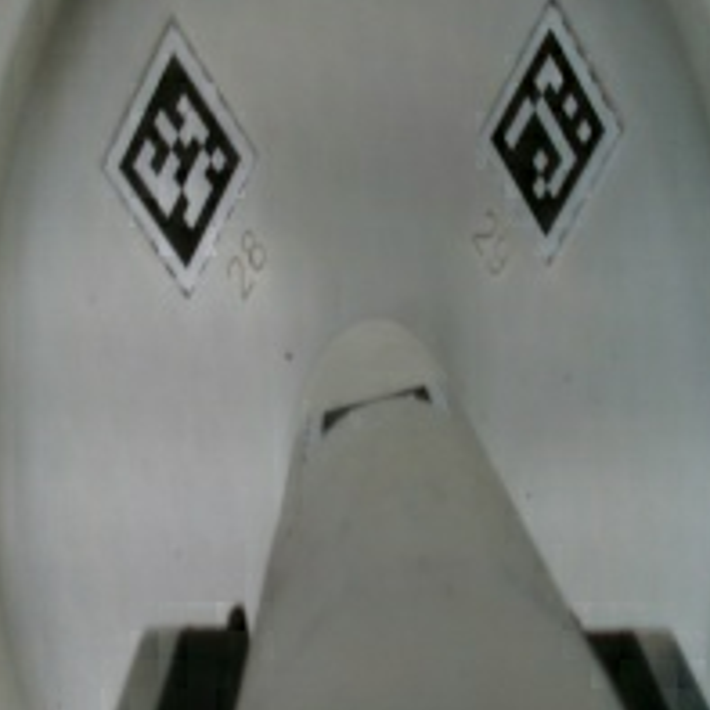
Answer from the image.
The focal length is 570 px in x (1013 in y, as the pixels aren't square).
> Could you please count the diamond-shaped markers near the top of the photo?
There are two diamond-shaped markers.
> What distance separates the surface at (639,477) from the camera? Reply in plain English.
The surface at (639,477) appears at a camera distance of 14.8cm.
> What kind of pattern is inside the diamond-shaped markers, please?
Black and white blocky squares
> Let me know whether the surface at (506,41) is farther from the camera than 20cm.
No.
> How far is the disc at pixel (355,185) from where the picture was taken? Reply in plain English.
The camera is separated from the disc at pixel (355,185) by 13.9cm.
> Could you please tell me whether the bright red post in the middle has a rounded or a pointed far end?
The post is actually whitish-grey, not red, and its far end is rounded.
